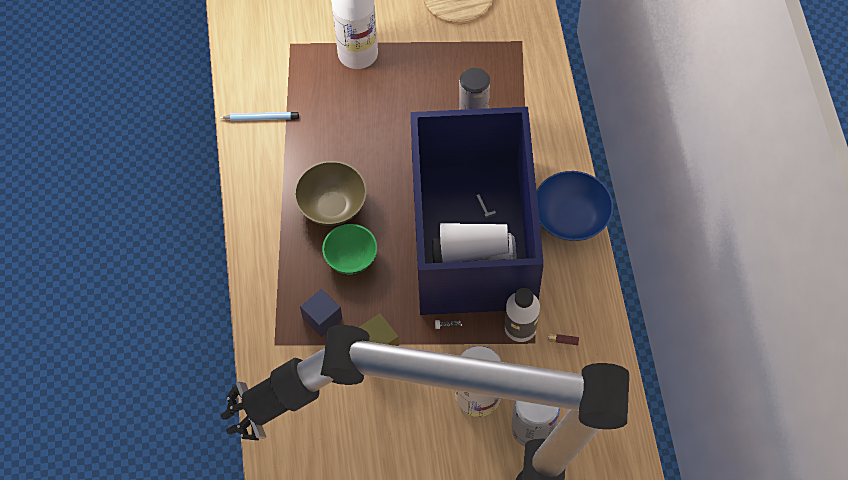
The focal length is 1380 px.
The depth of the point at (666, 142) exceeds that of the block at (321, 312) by 0.47 m.
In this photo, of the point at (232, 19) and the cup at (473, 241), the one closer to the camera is the cup at (473, 241).
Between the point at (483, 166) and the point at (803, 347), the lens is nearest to the point at (803, 347).
